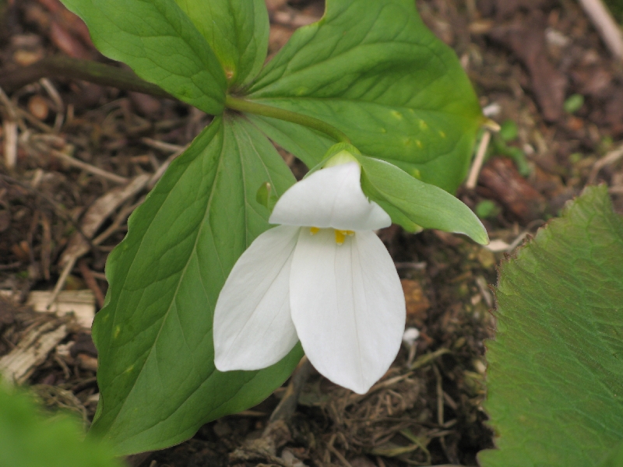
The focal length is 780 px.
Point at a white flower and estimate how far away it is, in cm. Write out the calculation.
Pixel: (316, 286)
Opposite edges: (268, 366), (358, 163)
Size in the image = √((358 − 268)² + (366 − 163)²) = 222 px
Actual size ≈ 6.1 cm
Distance = focal length × actual size ÷ size in the image = 780 × 6.1 ÷ 222 = 21.4 cm
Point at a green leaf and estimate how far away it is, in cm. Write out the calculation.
Pixel: (182, 294)
Opposite edges: (140, 451), (234, 117)
Size in the image = √((234 − 140)² + (451 − 117)²) = 347 px
Actual size ≈ 10.8 cm
Distance = focal length × actual size ÷ size in the image = 780 × 10.8 ÷ 347 = 24.3 cm
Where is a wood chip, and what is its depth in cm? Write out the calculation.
Pixel: (65, 304)
Opposite edges: (28, 297), (94, 310)
Size in the image = √((94 − 28)² + (310 − 297)²) = 67 px
Actual size ≈ 2.5 cm
Distance = focal length × actual size ÷ size in the image = 780 × 2.5 ÷ 67 = 29.1 cm
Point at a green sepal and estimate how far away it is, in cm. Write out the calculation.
Pixel: (417, 201)
Opposite edges: (353, 154), (487, 238)
Size in the image = √((487 − 353)² + (238 − 154)²) = 158 px
Actual size ≈ 4.3 cm
Distance = focal length × actual size ÷ size in the image = 780 × 4.3 ÷ 158 = 21.2 cm
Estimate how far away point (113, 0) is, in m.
0.228
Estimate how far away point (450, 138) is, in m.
0.307
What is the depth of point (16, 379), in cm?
26.6
